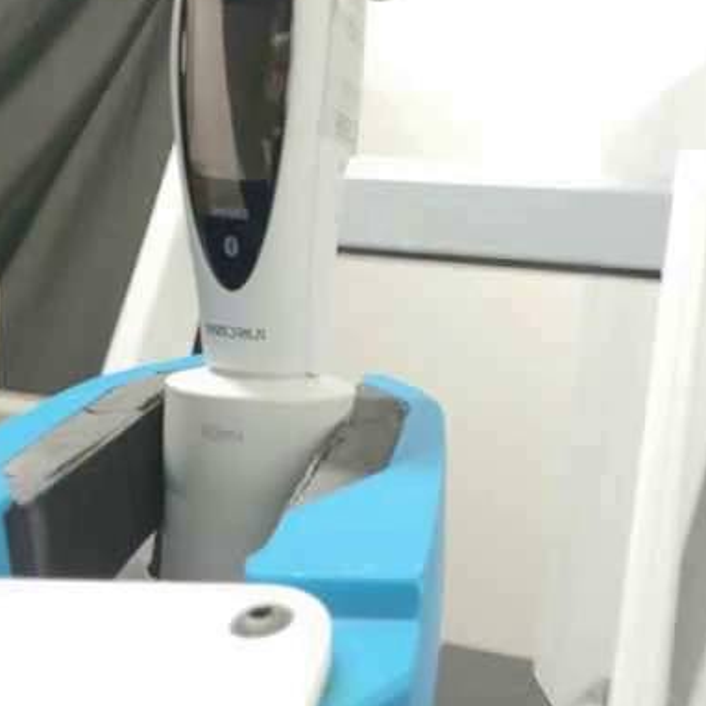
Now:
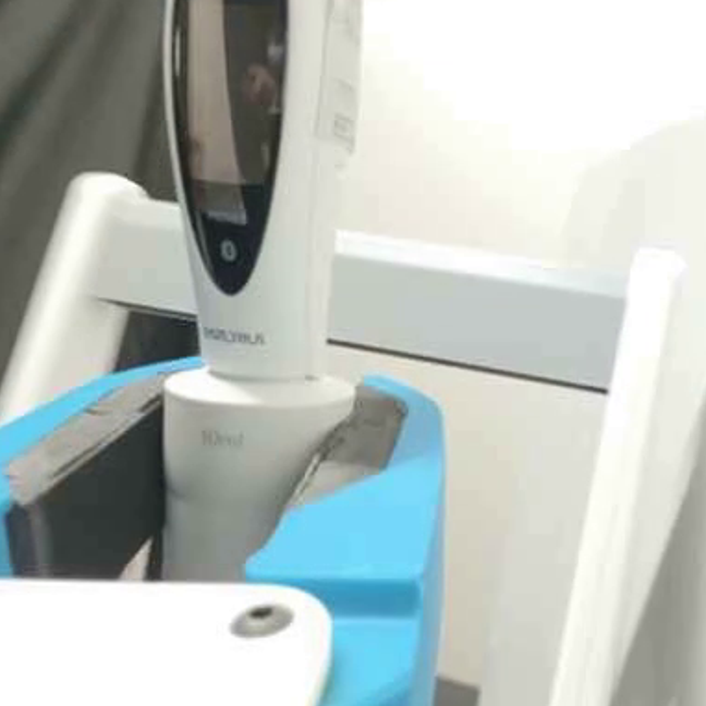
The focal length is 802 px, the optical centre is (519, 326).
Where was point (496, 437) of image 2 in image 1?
[526, 435]
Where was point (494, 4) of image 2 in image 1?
[503, 26]
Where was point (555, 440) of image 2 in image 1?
[598, 385]
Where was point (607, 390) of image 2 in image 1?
[660, 275]
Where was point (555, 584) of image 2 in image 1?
[610, 506]
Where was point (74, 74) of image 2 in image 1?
[114, 110]
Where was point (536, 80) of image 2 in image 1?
[547, 93]
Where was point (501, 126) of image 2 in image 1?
[516, 138]
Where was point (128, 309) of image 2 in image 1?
hidden
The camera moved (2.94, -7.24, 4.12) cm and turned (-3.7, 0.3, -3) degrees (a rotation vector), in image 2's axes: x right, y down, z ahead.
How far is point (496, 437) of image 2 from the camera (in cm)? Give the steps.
Match in image 1: (526, 435)
Lens distortion: small
With the camera's turn undone = (526, 435) rotated by (3.7, -0.3, 3) degrees = (517, 383)
Shift in y = 383 - 437 = -54 px
Pixels from centre = 383 - 326 = 57 px
Depth = (focal length · move down - pixels from centre · move ahead) / shift = (802 · (-7.24) - 57 · 4.12) / (-54) = (-5806.48 - 234.84) / (-54) = -6041.32 / (-54) = 111.9 cm
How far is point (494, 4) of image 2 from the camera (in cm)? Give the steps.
Match in image 1: (503, 26)
Lens distortion: small
With the camera's turn undone = (503, 26) rotated by (3.7, -0.3, 3) degrees = (516, -35)
Shift in y = -35 - 4 = -39 px
Pixels from centre = -35 - 326 = -361 px
Depth = (focal length · move down - pixels from centre · move ahead) / shift = (802 · (-7.24) - (-361) · 4.12) / (-39) = (-5806.48 - (-1487.32)) / (-39) = -4319.16 / (-39) = 110.7 cm
